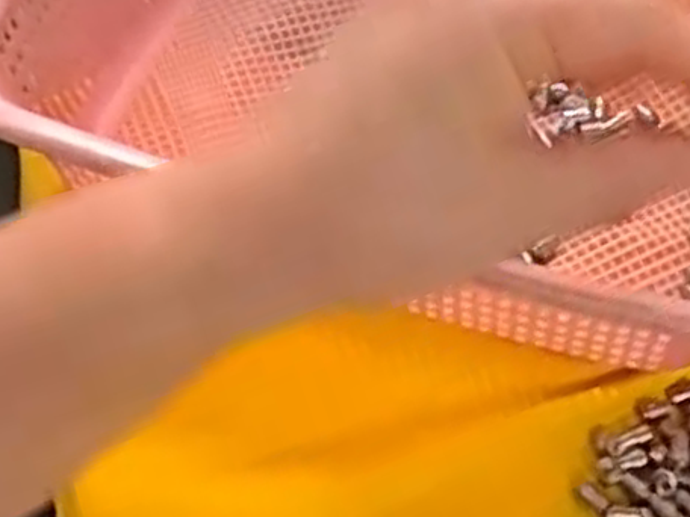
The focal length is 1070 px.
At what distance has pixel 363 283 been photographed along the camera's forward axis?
0.233 metres

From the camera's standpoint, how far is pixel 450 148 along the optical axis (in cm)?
21.5

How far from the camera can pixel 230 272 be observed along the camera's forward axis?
0.228 metres

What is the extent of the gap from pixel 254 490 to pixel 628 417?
0.391 feet

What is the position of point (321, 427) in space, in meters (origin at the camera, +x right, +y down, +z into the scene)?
(-0.006, 0.052, 0.344)

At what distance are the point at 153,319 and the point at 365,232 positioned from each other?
50 millimetres

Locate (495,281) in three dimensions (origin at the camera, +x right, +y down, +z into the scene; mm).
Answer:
(41, 6, 285)

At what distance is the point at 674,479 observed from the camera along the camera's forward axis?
1.081 feet

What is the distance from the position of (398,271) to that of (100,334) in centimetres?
6.4

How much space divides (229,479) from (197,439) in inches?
0.61

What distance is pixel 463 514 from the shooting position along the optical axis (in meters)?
0.326

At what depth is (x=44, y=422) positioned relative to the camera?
10.02 inches

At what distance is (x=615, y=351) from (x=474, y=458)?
0.055 meters

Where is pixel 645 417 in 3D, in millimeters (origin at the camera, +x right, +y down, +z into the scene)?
(97, 52, 343)

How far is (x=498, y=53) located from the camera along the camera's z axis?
0.685 feet

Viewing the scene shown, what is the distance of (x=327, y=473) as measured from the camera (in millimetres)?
335

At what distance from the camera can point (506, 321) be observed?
337 millimetres
